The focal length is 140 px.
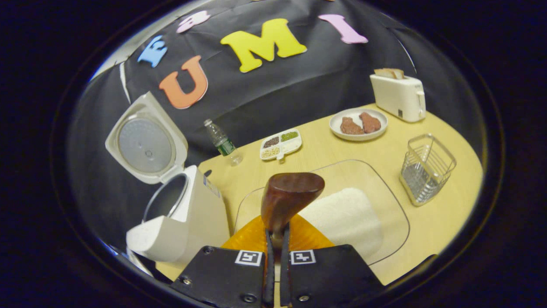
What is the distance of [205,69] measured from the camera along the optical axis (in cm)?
53.9

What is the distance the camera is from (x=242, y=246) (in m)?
0.08

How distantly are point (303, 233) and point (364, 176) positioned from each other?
24.7cm

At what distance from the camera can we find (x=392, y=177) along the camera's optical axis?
219 millimetres

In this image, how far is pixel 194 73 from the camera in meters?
0.54

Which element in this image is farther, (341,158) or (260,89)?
(260,89)

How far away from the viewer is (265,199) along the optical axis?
0.09 m

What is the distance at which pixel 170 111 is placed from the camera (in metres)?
0.63

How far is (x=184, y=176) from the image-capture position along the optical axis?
0.27 m

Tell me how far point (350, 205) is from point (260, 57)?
29.03 inches

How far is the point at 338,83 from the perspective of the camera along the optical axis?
0.56 metres

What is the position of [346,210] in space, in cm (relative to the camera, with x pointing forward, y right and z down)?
(22.0, 13.8, 12.0)

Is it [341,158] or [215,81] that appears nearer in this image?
[341,158]

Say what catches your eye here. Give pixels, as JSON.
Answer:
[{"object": "clear plastic water bottle", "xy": [220, 143]}, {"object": "white toaster", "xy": [399, 97]}]

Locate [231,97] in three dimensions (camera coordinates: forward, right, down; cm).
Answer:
(63.6, -21.3, -32.2)

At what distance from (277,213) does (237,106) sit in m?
0.68

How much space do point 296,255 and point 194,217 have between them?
0.20 m

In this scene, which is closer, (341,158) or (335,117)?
(341,158)
